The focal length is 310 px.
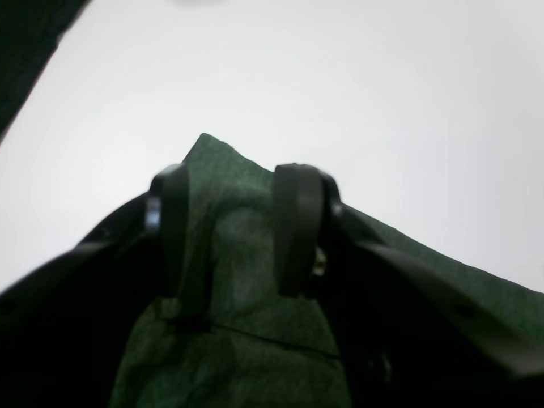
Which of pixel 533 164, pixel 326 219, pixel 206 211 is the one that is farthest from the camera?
pixel 533 164

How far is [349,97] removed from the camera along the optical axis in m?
0.225

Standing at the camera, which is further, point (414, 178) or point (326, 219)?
point (414, 178)

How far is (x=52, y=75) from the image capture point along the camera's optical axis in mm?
174

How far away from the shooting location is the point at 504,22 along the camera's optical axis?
293 millimetres

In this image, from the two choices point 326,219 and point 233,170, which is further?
point 233,170

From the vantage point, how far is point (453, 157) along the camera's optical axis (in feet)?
0.763

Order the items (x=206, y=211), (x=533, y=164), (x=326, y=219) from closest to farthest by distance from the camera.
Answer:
1. (x=326, y=219)
2. (x=206, y=211)
3. (x=533, y=164)

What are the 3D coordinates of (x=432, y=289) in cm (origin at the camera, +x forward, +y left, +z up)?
(6.6, -3.2, -1.8)

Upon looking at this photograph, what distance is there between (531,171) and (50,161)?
32.8cm

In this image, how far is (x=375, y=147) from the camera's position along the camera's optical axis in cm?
21.8

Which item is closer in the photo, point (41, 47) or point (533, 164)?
point (41, 47)

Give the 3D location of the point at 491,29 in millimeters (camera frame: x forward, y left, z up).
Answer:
(286, -190, 153)

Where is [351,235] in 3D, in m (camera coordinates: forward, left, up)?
(0.086, -0.021, -0.009)

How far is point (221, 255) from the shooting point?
166 millimetres

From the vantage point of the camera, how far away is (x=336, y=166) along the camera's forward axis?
20.6cm

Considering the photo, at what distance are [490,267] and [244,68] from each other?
0.688 feet

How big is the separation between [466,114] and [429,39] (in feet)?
0.227

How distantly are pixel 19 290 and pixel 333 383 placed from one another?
0.152 m

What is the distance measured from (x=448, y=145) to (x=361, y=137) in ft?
0.223

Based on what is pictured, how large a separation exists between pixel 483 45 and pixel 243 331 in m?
0.302

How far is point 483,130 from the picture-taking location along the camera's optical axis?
0.811ft

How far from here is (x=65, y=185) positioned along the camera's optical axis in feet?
0.521
